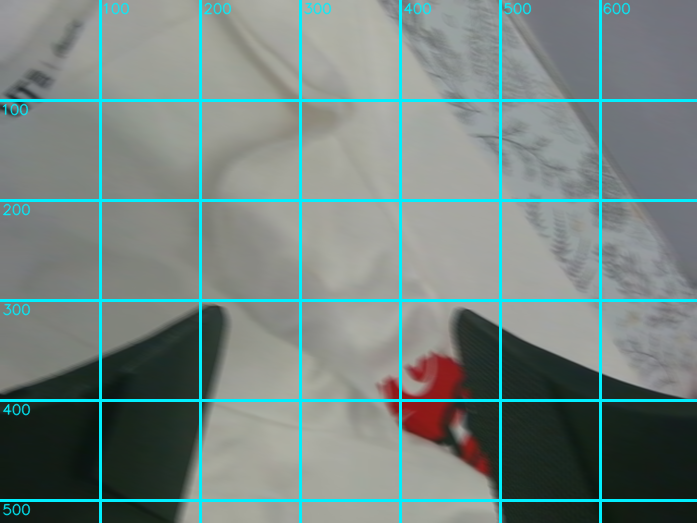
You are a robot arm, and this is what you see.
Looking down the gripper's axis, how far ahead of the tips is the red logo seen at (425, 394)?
Approx. 0.033 m.
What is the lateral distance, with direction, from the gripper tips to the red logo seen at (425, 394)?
0.057 m to the right.
